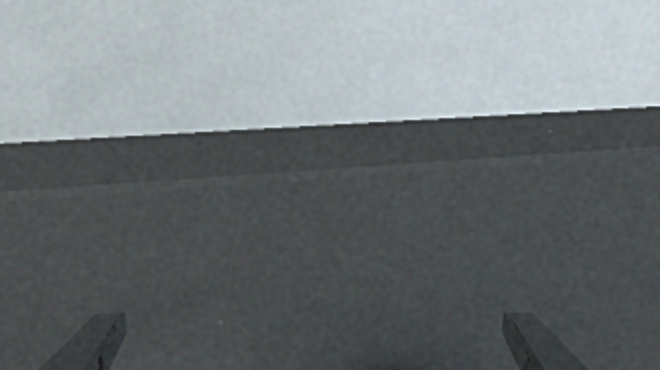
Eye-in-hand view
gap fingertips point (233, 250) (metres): 0.07
